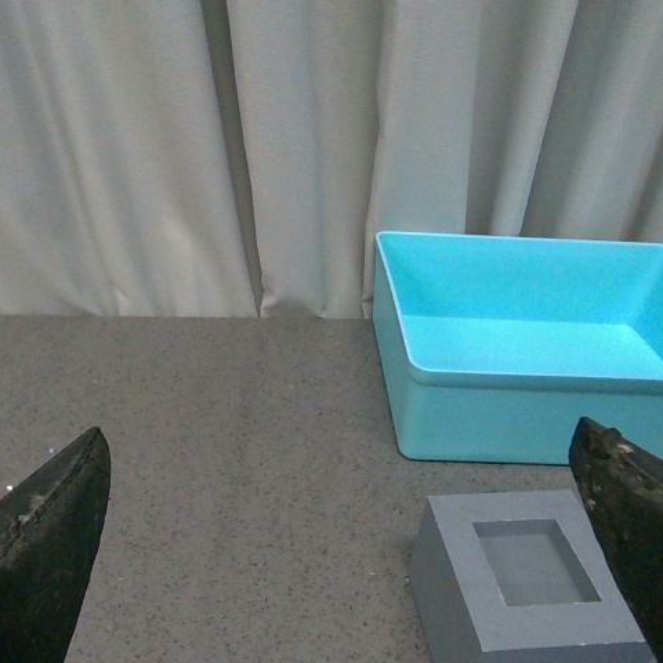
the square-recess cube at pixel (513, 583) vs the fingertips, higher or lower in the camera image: Lower.
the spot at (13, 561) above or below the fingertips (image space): Below.
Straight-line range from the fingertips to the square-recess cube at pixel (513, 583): 24.9 centimetres.
